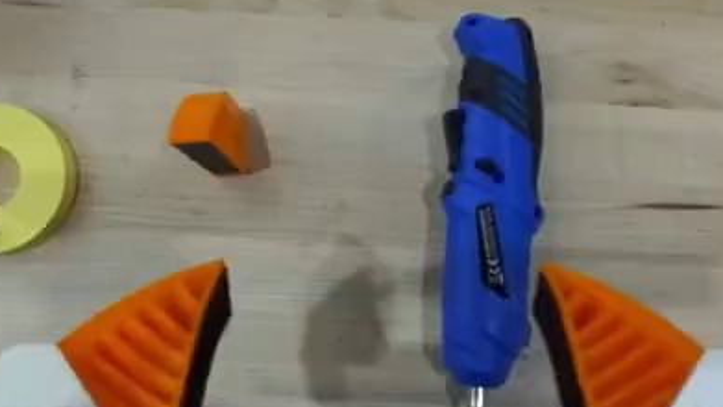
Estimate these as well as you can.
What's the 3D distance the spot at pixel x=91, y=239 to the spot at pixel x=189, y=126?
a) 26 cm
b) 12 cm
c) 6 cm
b
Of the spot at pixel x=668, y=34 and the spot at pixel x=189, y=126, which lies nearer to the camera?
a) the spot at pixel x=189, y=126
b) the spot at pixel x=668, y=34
a
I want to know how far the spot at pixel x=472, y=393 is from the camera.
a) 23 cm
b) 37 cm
b
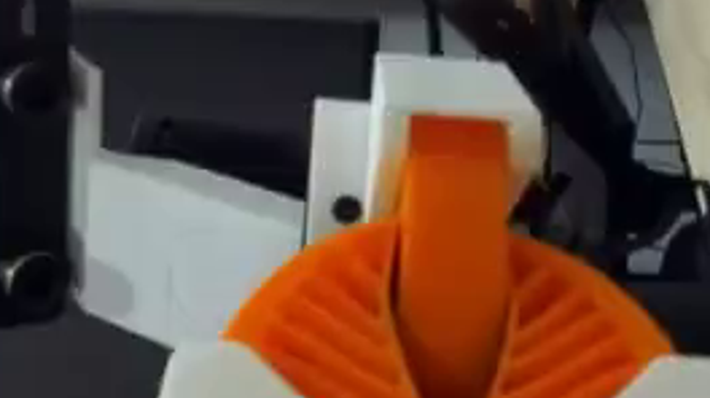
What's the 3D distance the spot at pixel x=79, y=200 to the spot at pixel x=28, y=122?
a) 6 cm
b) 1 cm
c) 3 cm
c
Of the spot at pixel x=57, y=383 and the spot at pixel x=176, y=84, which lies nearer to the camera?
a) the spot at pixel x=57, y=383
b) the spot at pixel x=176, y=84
a
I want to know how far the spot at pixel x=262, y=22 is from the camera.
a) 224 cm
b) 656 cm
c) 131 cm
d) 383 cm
d
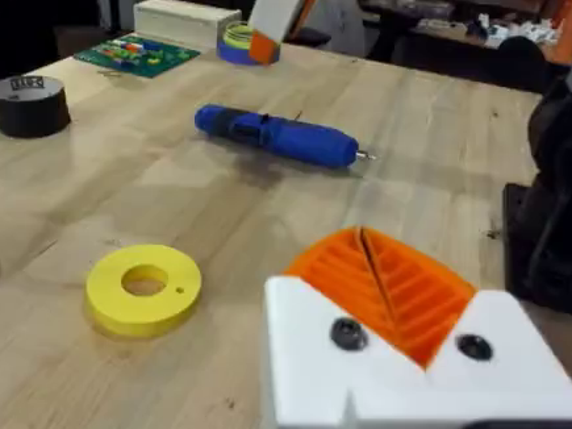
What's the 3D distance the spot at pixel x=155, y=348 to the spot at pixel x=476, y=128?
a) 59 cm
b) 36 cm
a
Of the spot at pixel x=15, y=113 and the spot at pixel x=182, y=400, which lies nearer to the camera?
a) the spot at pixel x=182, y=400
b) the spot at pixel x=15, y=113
a
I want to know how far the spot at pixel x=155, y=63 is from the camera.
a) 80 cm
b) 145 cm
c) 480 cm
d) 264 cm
a
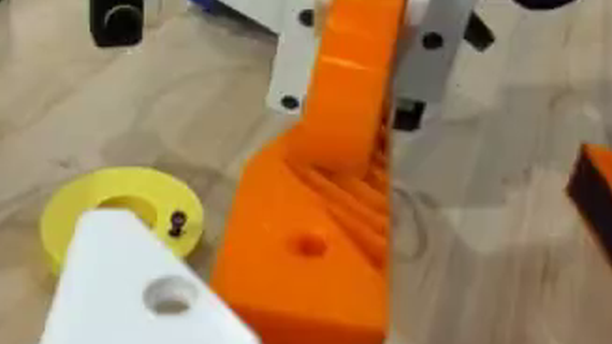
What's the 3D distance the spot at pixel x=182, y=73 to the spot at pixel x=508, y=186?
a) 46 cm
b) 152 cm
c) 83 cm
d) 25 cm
d
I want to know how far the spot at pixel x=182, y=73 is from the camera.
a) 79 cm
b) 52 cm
b
